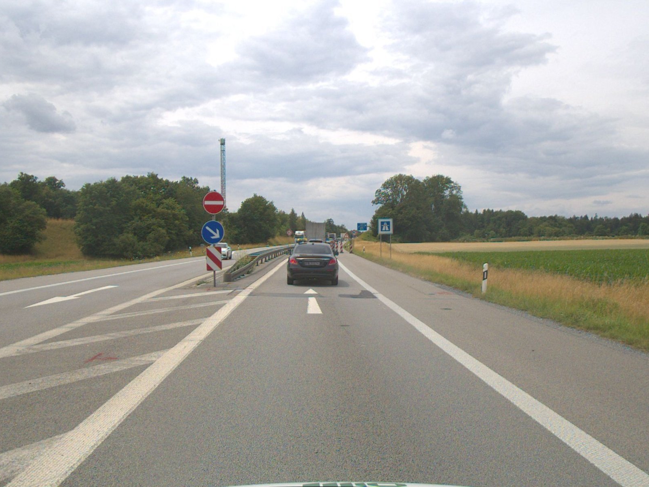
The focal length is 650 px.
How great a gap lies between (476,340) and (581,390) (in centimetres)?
371

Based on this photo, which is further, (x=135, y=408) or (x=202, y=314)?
(x=202, y=314)

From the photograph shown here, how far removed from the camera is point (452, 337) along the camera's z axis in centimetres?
1089

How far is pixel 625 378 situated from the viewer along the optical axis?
25.5 feet

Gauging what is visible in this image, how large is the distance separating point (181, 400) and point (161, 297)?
455 inches

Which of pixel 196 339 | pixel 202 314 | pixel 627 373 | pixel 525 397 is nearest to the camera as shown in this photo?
pixel 525 397

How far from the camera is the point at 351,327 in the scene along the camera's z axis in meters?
12.1

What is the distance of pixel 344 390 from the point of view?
6.87 m

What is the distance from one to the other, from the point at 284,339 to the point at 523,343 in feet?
12.4

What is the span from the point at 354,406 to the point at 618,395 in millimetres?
2815

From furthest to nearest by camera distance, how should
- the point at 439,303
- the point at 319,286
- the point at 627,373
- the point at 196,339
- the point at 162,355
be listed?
the point at 319,286 > the point at 439,303 > the point at 196,339 > the point at 162,355 > the point at 627,373

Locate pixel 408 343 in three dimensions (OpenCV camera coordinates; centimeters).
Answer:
(129, 148, 1010)

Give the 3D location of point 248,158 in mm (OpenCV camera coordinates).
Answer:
(-2593, -2782, 22453)

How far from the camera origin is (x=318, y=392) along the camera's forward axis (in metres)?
6.73

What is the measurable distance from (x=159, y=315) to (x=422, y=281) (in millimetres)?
16021

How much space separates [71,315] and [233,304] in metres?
4.01

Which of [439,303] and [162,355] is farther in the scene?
[439,303]

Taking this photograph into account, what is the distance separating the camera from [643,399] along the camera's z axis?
667 centimetres

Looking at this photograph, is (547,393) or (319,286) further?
(319,286)

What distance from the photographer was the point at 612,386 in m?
7.23

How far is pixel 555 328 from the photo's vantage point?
12.7 meters

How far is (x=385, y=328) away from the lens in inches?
471

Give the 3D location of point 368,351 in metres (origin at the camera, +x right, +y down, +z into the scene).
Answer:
(0.62, 1.47, 9.32)
